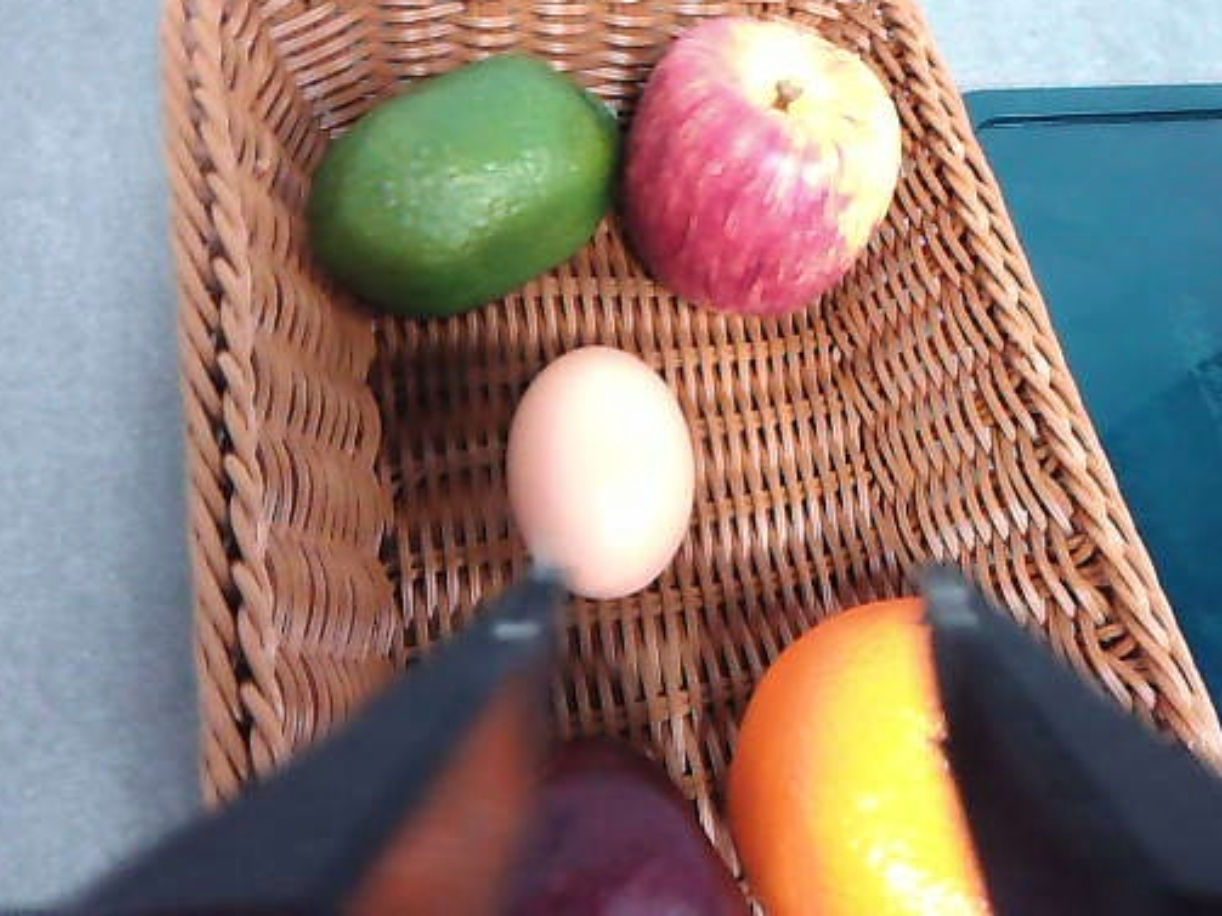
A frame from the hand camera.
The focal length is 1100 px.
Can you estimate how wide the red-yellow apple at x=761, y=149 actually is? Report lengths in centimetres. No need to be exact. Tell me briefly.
Roughly 7 cm.

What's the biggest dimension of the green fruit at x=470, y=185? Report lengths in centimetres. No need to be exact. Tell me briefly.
Looks like 8 cm.

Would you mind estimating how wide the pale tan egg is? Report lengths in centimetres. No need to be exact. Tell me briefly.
Something like 4 cm.

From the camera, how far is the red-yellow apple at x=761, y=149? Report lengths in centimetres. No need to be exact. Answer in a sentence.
The camera is 26 cm from the red-yellow apple at x=761, y=149.

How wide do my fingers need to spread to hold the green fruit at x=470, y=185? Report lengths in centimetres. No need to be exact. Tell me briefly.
roughly 5 cm

